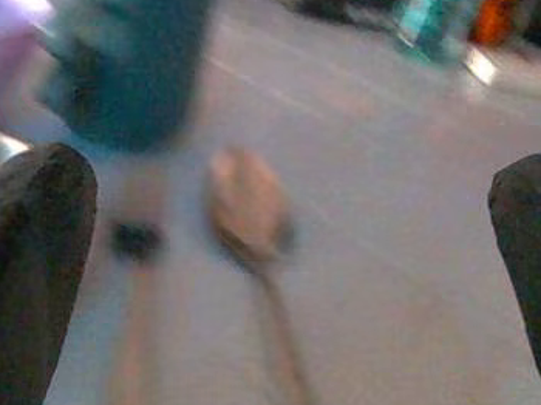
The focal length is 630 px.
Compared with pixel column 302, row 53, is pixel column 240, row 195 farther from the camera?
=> No
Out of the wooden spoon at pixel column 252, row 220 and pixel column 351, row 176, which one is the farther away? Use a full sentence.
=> For the wooden spoon at pixel column 252, row 220 versus pixel column 351, row 176, the deeper object is pixel column 351, row 176.
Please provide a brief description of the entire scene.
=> The photo is very blurry and shows a pale, greyish surface between two dark gripper fingers at the left and right edges. A brown spoon-shaped object lies near the middle, with a thin tan object bearing a dark patch to its left and a dark teal object above that. Further teal and orange items are visible in the background at the upper right.
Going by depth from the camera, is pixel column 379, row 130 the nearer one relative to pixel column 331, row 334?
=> No
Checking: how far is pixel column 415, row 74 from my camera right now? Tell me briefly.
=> Pixel column 415, row 74 sits 535 millimetres from the camera.
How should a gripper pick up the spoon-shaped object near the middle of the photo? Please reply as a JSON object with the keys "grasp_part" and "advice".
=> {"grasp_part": "the thin handle", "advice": "Close the jaws across the handle from either side, and lift gently so that the object does not twist in the grip."}
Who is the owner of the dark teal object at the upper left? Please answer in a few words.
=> The photo cannot tell.
